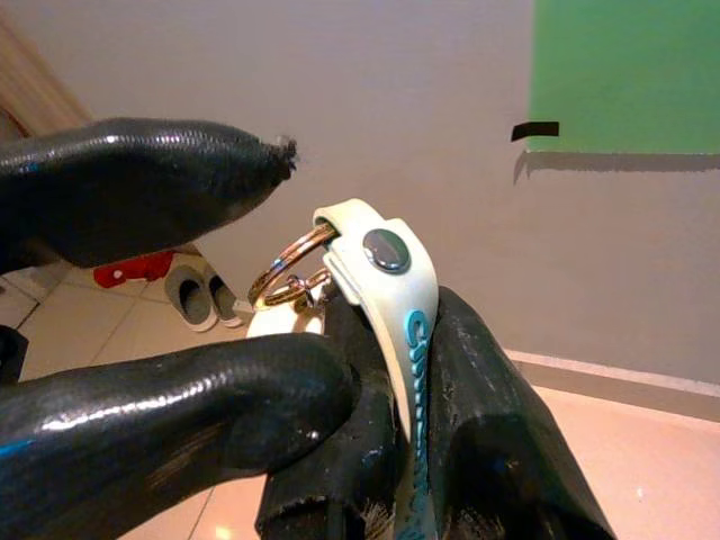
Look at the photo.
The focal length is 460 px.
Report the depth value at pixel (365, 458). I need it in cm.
From where the picture was taken, pixel (365, 458) is about 5.8 cm away.
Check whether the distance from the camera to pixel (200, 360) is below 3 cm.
No
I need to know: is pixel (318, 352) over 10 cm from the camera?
No
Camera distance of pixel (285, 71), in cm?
The camera sees pixel (285, 71) at a depth of 50.4 cm.
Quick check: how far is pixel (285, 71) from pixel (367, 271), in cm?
Pixel (285, 71) and pixel (367, 271) sit about 49.2 cm from each other.
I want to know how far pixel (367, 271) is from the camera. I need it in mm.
From where the picture was taken, pixel (367, 271) is about 72 mm away.
